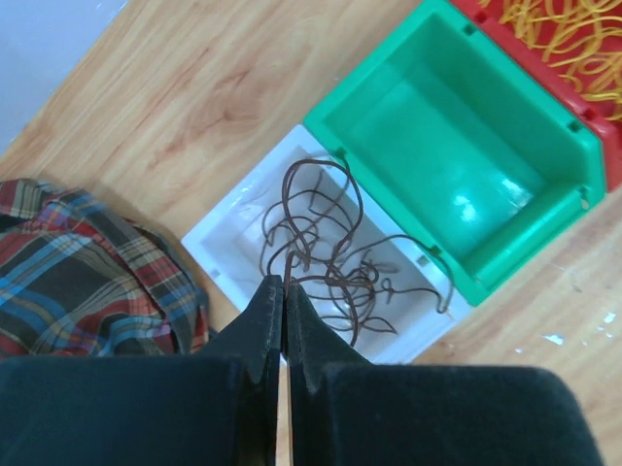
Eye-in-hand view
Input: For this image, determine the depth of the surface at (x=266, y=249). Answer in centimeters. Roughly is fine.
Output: 36
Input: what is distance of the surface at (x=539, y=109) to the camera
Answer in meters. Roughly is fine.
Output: 0.27
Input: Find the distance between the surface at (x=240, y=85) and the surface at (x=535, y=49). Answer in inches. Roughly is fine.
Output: 9
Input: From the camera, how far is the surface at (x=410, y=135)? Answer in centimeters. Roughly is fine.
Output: 35
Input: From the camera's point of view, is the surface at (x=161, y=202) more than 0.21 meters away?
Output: yes
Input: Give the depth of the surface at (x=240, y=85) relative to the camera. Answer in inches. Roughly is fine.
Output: 15
